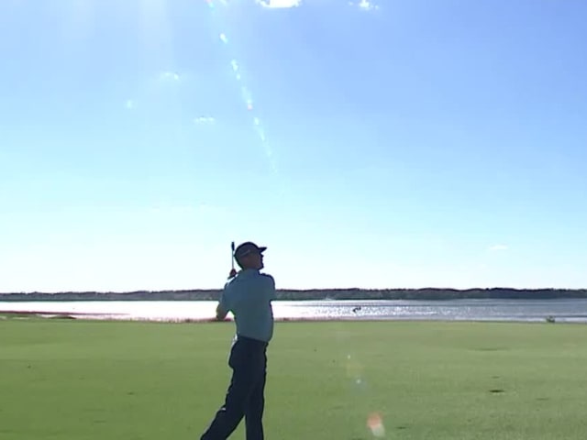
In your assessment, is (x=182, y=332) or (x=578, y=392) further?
(x=182, y=332)

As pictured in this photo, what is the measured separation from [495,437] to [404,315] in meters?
68.8

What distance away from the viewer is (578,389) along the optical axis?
35.5 feet

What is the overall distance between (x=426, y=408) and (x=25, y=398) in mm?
4782

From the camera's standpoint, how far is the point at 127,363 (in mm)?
14785

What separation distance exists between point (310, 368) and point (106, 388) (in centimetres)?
371

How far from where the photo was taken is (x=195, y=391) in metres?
10.8

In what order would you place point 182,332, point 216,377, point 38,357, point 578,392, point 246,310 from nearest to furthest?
1. point 246,310
2. point 578,392
3. point 216,377
4. point 38,357
5. point 182,332

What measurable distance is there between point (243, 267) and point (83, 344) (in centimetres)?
1447

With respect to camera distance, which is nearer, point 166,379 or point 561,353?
point 166,379

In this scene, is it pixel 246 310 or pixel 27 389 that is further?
pixel 27 389

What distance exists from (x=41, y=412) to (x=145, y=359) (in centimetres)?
649

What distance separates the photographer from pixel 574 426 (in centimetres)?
812

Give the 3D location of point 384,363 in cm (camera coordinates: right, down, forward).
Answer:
(158, 248, 1467)

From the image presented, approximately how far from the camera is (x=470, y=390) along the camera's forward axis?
10698 mm

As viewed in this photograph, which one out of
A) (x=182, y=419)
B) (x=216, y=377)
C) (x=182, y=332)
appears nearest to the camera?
(x=182, y=419)

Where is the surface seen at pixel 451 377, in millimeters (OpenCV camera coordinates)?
(2287, 2275, 12253)

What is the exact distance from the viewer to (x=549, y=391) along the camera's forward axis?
10572 millimetres

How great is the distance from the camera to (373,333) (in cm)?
2599

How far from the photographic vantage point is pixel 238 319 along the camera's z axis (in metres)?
6.89

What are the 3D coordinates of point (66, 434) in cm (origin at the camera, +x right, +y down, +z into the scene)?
(-212, 200, 794)

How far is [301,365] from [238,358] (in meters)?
7.68

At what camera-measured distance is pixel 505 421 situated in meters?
8.42
